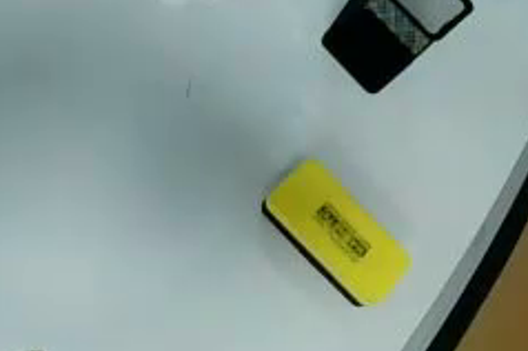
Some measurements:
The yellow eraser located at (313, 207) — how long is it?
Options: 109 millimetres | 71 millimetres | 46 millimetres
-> 109 millimetres
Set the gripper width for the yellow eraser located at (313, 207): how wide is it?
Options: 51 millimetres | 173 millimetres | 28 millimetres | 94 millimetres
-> 51 millimetres
